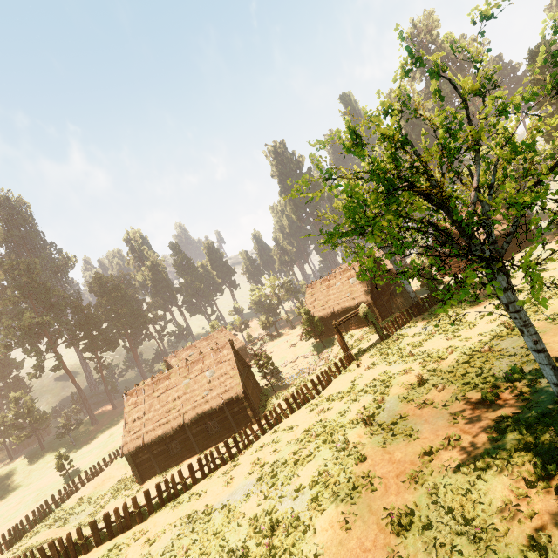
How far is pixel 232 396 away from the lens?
86.0 feet

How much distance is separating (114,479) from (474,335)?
119 ft

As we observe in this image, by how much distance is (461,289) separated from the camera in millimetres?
5078

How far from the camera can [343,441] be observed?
13273 millimetres

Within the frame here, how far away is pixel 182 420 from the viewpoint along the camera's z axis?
84.7 ft

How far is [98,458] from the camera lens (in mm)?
36344

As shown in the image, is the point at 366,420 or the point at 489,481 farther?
the point at 366,420

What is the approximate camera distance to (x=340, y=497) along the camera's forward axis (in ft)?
33.4

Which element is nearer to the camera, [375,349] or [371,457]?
[371,457]

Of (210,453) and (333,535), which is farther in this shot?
(210,453)

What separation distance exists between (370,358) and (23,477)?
55872 mm

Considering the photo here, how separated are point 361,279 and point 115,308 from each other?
70.7 meters

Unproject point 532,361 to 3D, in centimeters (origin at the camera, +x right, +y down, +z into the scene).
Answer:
(1038, 338, 1144)

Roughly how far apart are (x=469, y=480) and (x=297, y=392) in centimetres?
1382

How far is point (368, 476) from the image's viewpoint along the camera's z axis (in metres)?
10.4

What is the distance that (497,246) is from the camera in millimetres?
7574

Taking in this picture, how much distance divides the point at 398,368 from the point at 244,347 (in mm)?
37340

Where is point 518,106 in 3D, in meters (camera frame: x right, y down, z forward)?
(3.43, -2.47, 4.00)

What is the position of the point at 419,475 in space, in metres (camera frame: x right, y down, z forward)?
(4.60, 6.42, 9.12)

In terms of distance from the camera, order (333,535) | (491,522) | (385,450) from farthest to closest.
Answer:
(385,450), (333,535), (491,522)

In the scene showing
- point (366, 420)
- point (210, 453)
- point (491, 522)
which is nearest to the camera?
point (491, 522)

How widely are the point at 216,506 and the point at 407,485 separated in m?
9.71

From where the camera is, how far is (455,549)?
6.62m
